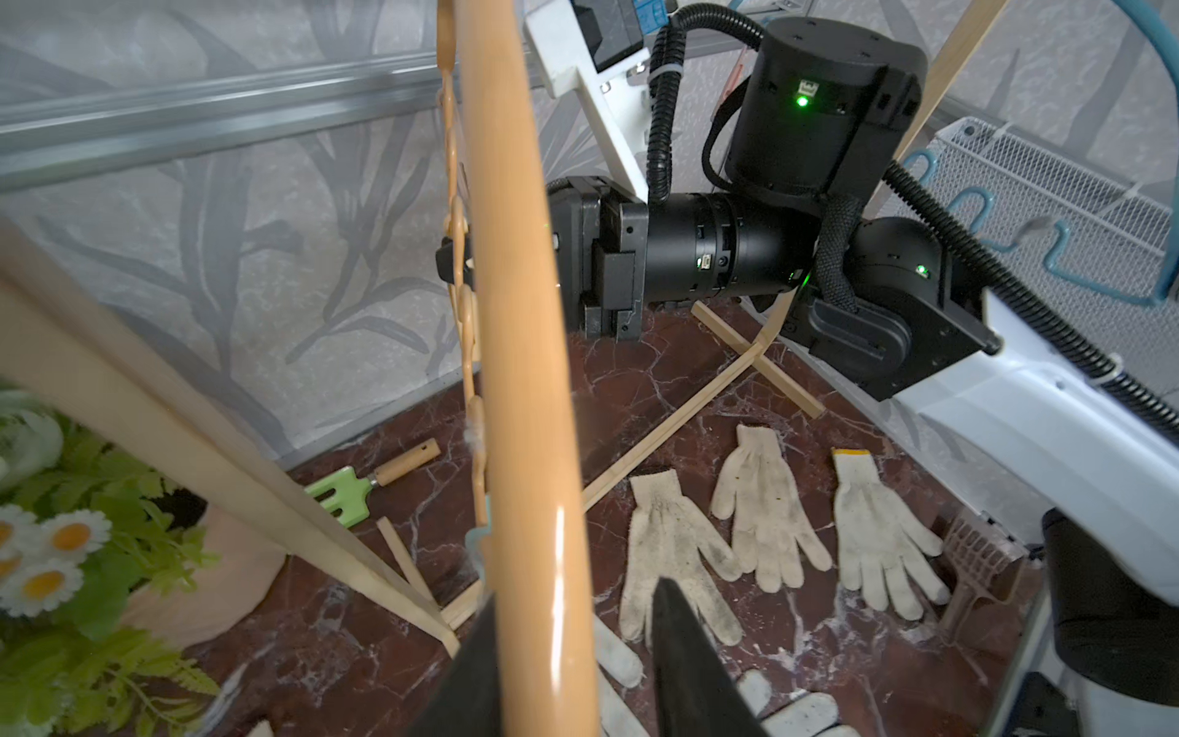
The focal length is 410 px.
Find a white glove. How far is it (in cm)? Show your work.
Location: (673, 530)
Edges: (628, 559), (735, 557)
Size in pixels = sqrt((735 - 628)^2 + (559 - 557)^2) = 107 px
Physical size: about 13.9 cm
Distance = focal length * physical size / size in pixels = 410 * 13.9 / 107 = 53.3 cm
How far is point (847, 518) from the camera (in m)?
0.581
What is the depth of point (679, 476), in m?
0.589
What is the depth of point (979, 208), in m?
0.487
